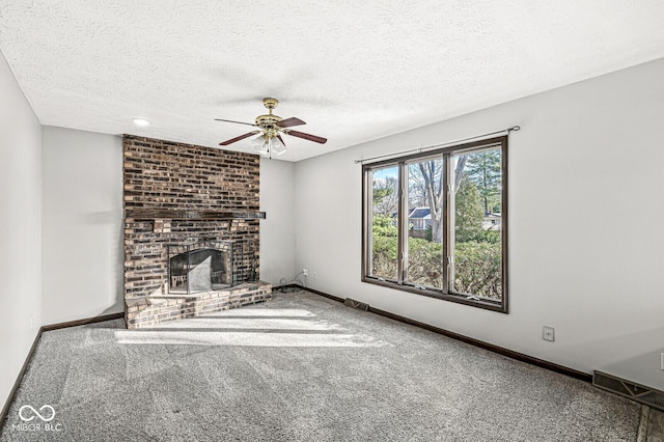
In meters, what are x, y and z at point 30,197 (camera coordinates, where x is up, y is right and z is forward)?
(0.23, -2.99, 3.35)

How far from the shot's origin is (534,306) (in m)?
3.06

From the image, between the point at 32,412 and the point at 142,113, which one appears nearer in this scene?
the point at 32,412

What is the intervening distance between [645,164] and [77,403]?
444 cm

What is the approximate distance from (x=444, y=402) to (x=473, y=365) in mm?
728

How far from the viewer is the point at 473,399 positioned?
2.46 metres

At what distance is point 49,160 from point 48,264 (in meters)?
1.23

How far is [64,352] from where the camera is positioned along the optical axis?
131 inches

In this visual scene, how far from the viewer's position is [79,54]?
2303 mm

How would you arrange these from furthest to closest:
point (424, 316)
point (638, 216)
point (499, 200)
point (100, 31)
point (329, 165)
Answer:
1. point (329, 165)
2. point (424, 316)
3. point (499, 200)
4. point (638, 216)
5. point (100, 31)

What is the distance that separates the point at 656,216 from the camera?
2414 millimetres

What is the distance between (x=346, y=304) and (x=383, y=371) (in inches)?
84.9

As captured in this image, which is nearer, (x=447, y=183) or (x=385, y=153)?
(x=447, y=183)

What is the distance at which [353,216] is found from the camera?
505cm

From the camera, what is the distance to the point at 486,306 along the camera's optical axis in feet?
11.2

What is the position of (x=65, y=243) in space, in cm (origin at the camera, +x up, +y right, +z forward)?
(-27, -323, 411)

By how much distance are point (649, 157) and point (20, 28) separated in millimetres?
4216

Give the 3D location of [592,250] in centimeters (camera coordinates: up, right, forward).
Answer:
(-24, 209, 271)

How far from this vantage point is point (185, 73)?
2.59 meters

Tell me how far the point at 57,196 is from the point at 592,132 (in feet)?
18.3

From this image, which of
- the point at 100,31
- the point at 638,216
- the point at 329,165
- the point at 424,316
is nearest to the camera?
the point at 100,31

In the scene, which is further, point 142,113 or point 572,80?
point 142,113

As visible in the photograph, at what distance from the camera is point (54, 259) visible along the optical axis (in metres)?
4.04
